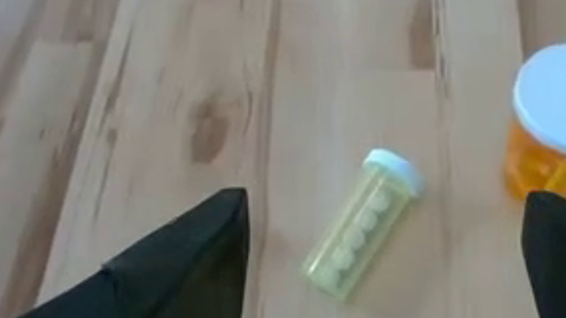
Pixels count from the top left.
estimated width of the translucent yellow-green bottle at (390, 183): 2.4 centimetres
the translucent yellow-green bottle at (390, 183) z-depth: 29.1 centimetres
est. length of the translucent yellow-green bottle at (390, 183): 6.5 centimetres
